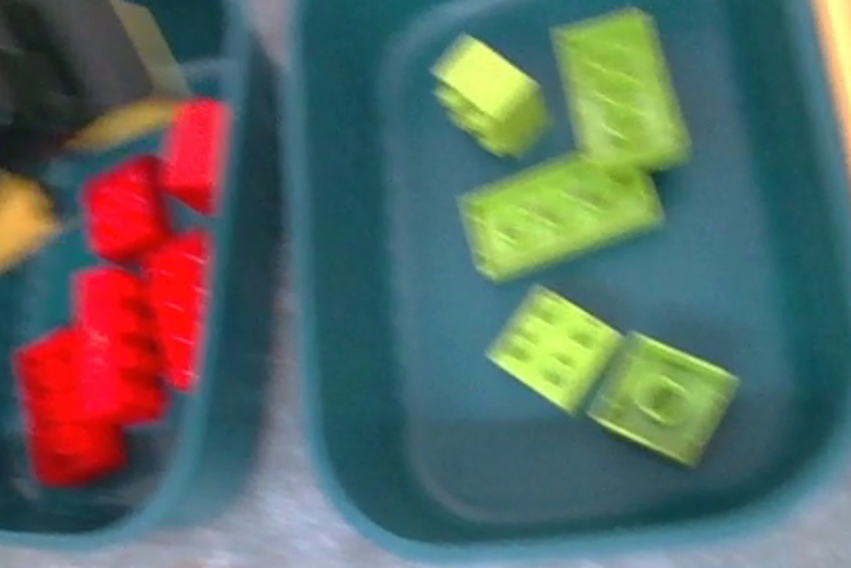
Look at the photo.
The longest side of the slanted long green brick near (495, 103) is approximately 4.7 cm.
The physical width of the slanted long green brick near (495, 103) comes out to 2.8 cm.
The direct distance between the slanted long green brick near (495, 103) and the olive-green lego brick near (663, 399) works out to 12.2 cm.
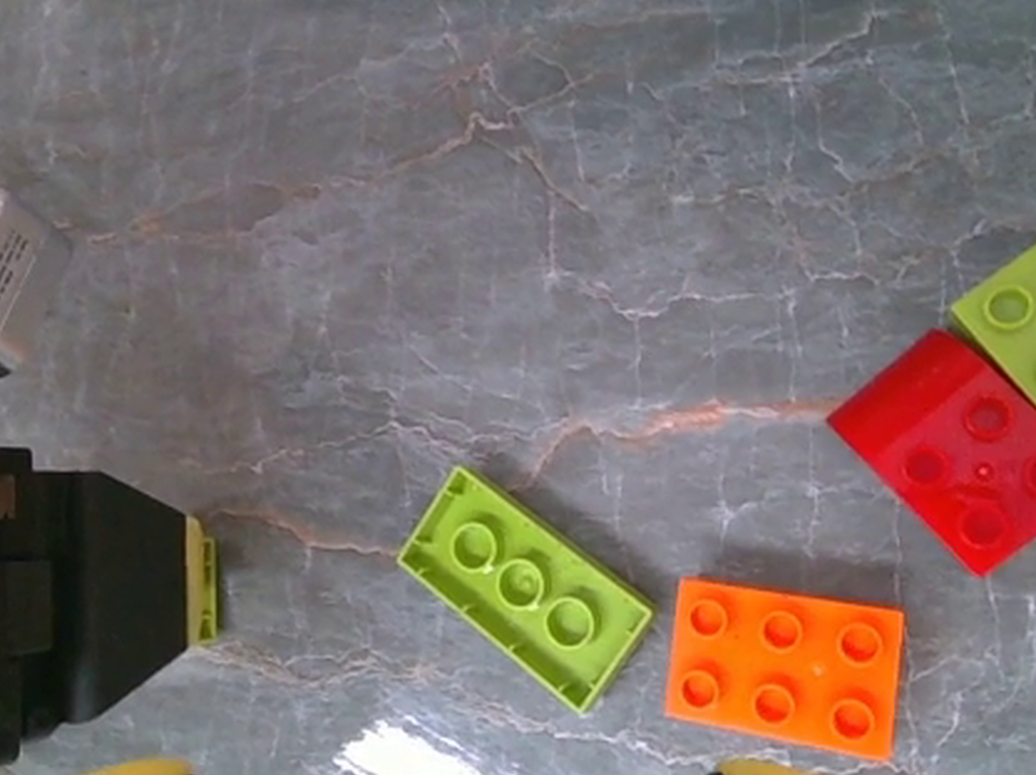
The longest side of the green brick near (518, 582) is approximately 6.4 cm.
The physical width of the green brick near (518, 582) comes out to 3.1 cm.
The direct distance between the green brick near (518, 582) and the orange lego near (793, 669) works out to 7.2 cm.
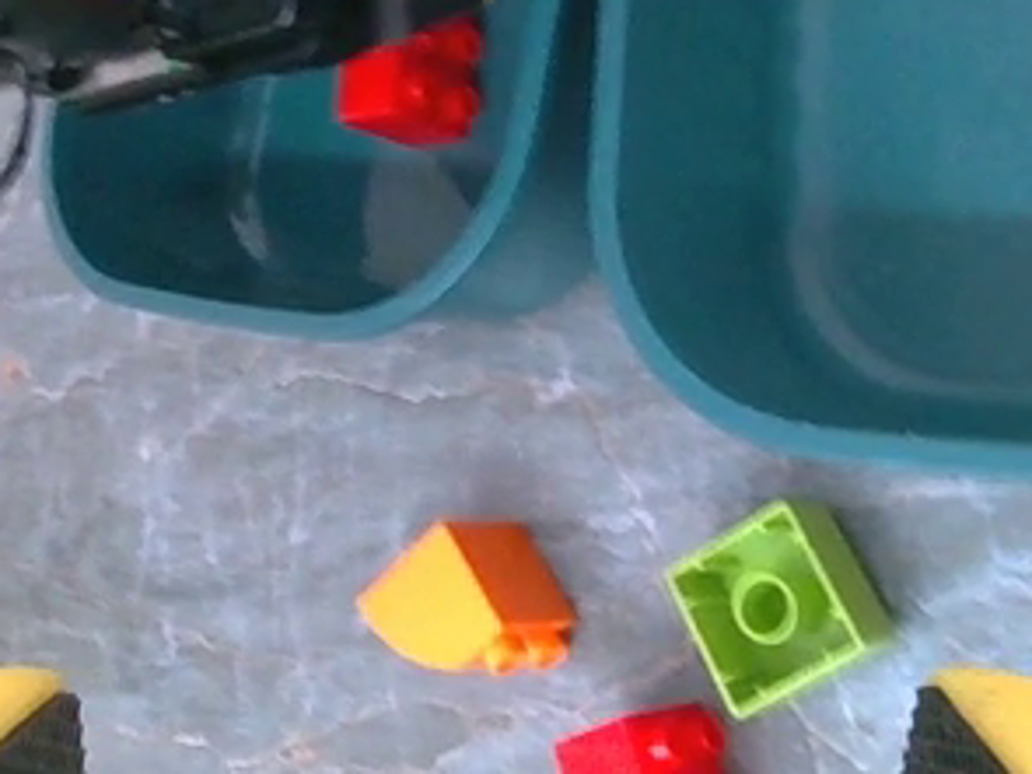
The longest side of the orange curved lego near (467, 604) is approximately 4.8 cm.
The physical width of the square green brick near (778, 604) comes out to 3.7 cm.
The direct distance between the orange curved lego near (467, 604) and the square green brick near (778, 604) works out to 6.8 cm.
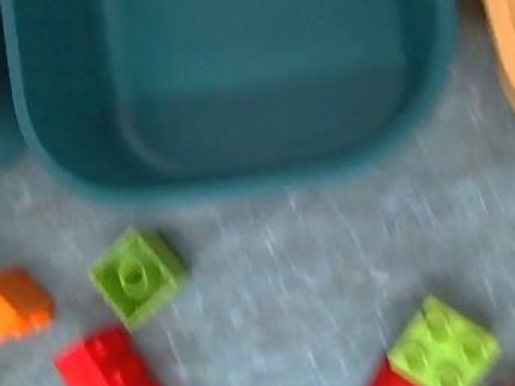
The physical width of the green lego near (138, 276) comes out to 3.7 cm.
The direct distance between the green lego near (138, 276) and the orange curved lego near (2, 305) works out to 6.6 cm.
